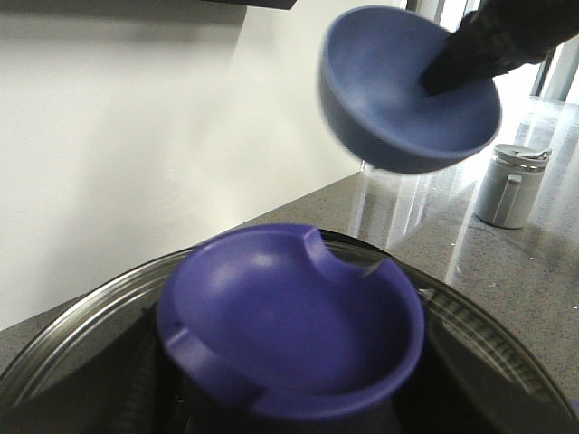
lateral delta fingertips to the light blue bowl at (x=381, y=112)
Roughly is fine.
right: 0.08 m
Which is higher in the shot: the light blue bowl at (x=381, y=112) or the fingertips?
the light blue bowl at (x=381, y=112)
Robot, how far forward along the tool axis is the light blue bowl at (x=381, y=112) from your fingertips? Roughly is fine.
approximately 0.29 m
